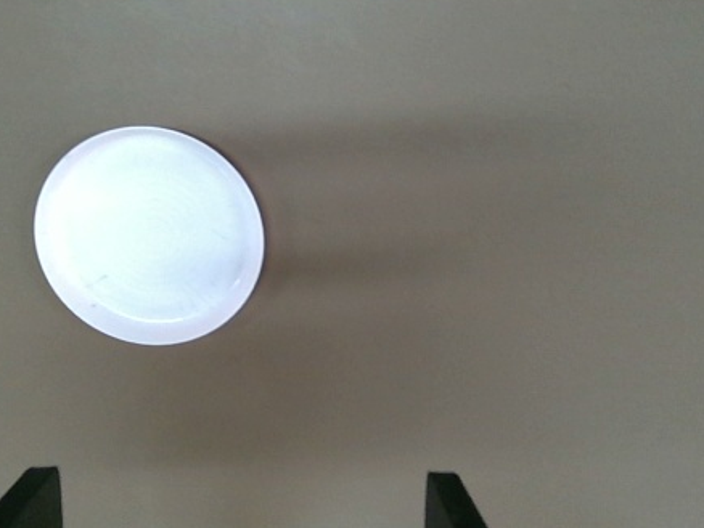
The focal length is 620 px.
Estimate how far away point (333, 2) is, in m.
0.466
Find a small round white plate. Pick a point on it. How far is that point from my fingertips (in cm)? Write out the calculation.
Where the fingertips would meet: pixel (249, 487), depth ≈ 16.4 cm
Small round white plate: pixel (148, 219), depth ≈ 51.7 cm
Ahead = object depth - fingertip depth = 51.7 - 16.4 = 35.3 cm
Right of the fingertips ≈ -10.7 cm
Down from the fingertips ≈ -9.5 cm
Total distance = √(ahead² + right² + down²) = √(35.3² + (-10.7)² + (-9.5)²) = 38.1 cm
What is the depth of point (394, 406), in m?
0.570
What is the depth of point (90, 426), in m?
0.578
